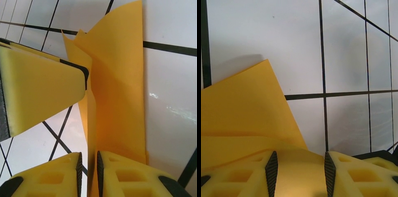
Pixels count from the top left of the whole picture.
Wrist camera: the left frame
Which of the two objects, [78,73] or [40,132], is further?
[40,132]

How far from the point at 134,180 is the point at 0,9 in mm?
546

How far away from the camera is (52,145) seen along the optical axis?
6.21 inches

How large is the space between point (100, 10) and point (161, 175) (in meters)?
0.134

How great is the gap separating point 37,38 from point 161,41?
0.183 metres

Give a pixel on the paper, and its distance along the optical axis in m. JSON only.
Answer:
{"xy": [119, 95], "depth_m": 0.111}

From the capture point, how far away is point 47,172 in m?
0.068

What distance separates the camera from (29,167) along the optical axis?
0.182m

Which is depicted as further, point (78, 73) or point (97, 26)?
point (97, 26)

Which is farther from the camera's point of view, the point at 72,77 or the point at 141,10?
the point at 141,10

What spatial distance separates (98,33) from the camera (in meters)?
0.132

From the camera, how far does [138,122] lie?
99 millimetres

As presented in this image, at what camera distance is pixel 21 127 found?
63 mm

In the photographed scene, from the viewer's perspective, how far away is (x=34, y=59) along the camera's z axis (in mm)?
64

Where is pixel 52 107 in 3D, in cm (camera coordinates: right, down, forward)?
(-2.1, 0.4, 7.2)

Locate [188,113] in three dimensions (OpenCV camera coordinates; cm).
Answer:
(4.5, 0.8, 8.4)

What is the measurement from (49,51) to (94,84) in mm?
100

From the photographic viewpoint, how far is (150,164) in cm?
9.2
